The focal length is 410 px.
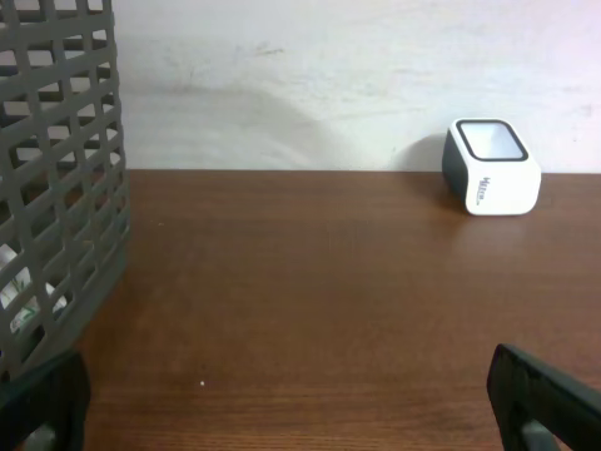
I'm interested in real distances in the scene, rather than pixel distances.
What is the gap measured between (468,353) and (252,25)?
0.47 metres

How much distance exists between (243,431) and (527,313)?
0.26 meters

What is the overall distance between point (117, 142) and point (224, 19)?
282mm

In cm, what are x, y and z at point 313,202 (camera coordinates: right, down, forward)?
(1.7, -3.0, 53.6)

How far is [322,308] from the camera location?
360mm

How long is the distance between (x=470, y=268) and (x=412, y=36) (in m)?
0.32

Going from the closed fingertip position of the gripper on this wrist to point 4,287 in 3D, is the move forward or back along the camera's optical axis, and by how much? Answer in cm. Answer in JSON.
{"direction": "forward", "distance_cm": 12.1}

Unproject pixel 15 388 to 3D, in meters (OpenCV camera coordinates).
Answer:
(-0.052, 0.030, 0.072)

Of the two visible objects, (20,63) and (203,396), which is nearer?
(20,63)

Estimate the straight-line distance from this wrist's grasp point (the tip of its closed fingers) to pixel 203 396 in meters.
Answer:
0.21

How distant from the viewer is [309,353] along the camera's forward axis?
315 mm

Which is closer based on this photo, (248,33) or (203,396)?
(203,396)

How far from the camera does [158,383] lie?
28.9 cm

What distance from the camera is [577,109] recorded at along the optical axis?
583 millimetres

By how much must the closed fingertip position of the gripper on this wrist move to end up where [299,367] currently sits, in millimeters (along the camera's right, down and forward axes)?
(2, 72, 208)

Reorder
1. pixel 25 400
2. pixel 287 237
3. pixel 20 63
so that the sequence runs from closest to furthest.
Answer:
pixel 25 400
pixel 20 63
pixel 287 237

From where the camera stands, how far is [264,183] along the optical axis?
0.58m

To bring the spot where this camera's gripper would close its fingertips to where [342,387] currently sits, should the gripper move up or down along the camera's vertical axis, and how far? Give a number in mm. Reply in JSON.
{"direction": "down", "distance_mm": 81}

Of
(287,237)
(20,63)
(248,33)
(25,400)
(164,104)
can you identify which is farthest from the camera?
(164,104)

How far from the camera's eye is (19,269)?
0.744 ft

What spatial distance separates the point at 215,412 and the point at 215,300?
11.6 centimetres

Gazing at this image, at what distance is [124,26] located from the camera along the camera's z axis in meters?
0.54

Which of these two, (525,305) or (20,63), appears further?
(525,305)

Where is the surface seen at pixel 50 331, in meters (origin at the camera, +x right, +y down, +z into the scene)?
(-0.167, 0.071, 0.266)

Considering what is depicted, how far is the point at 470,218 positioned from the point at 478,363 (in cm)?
23.6

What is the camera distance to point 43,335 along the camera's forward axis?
0.866 ft

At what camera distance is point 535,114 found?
58.7 centimetres
